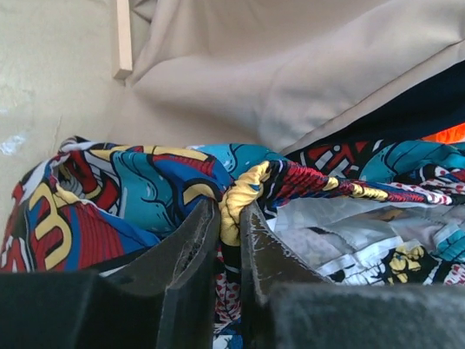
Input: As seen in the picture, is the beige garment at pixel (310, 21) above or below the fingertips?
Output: above
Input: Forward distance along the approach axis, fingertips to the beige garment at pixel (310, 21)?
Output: 12.2 centimeters
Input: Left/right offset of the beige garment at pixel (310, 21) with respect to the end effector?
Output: right 4.4 centimeters
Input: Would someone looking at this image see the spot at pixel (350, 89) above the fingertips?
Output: yes
